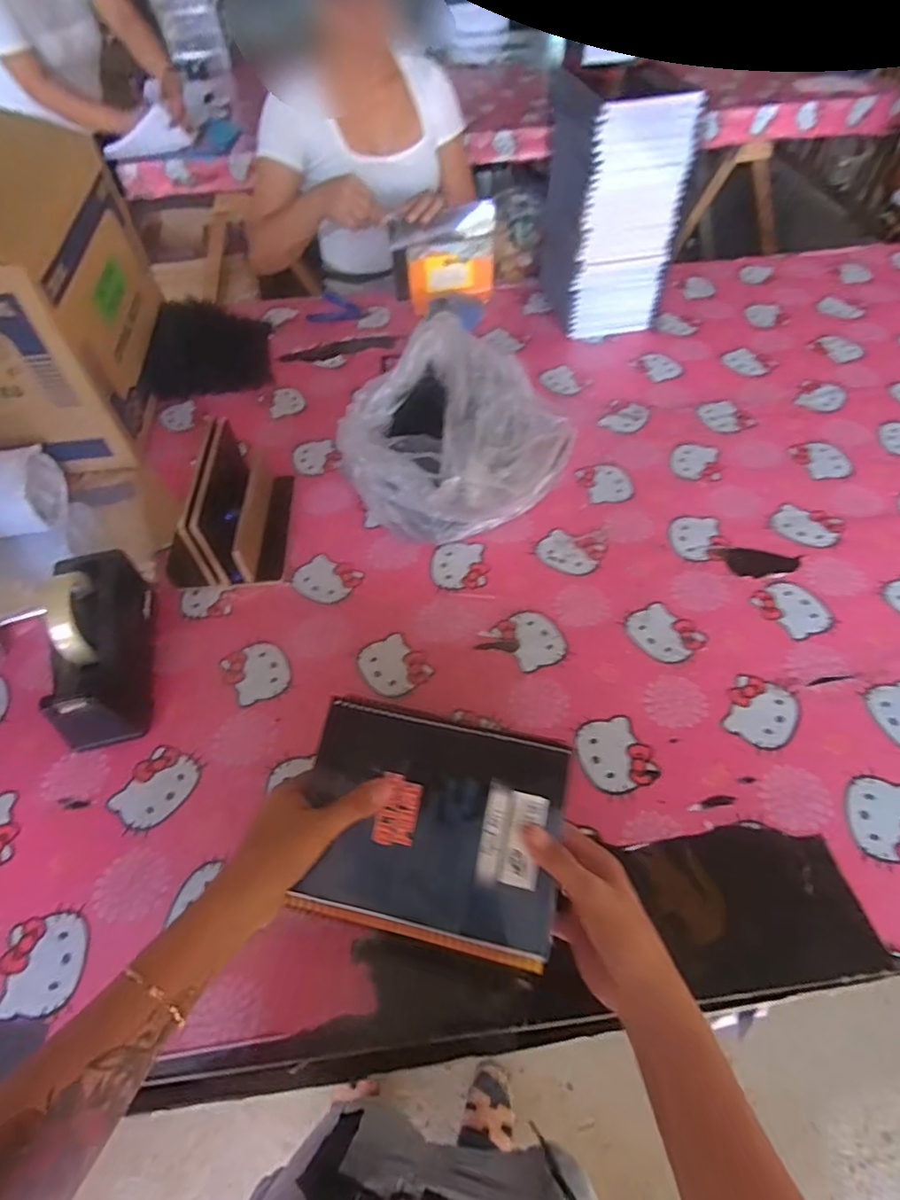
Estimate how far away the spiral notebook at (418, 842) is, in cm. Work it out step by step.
Edge pixels: (311, 768), (562, 822)
True span ≈ 19.6 cm
Apparent span = sqrt((562 - 311)^2 + (822 - 768)^2) = 257 px
Focal length ≈ 580 px
Distance from the camera = focal length * true span / apparent span = 580 * 19.6 / 257 = 44.2 cm
